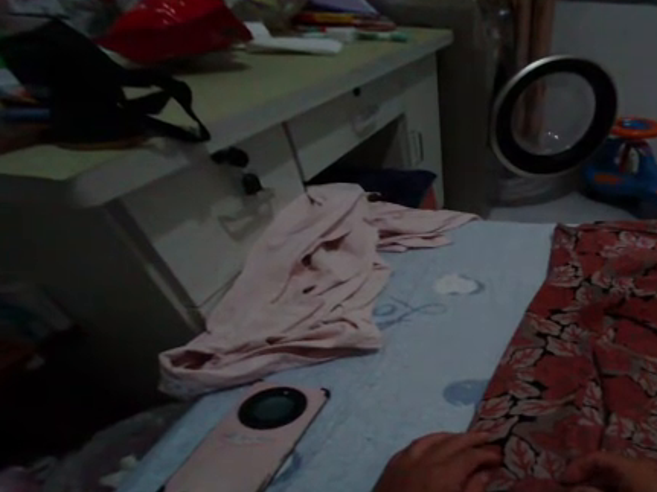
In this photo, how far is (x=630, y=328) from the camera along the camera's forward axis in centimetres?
45.8

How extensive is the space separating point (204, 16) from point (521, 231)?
21.15 inches

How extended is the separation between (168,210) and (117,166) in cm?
11.4

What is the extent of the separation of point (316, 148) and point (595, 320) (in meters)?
0.544

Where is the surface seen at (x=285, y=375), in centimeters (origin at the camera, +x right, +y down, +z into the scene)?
(-4.4, 17.7, 51.0)

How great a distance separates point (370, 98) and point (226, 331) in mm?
627

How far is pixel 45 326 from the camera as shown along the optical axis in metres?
0.683

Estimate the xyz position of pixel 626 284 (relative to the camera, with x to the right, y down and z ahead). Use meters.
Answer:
(0.384, 0.058, 0.546)

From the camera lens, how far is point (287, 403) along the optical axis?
466mm

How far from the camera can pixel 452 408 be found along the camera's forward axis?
0.419 meters

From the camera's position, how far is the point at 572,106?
1.613 metres

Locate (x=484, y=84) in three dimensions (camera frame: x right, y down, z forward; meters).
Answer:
(0.456, -0.625, 1.449)

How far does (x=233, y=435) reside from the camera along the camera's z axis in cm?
43.8

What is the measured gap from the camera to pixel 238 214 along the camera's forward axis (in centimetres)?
65.2

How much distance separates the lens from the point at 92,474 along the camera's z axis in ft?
2.239

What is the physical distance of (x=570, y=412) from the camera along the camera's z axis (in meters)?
0.372

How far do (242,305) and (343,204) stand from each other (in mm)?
247
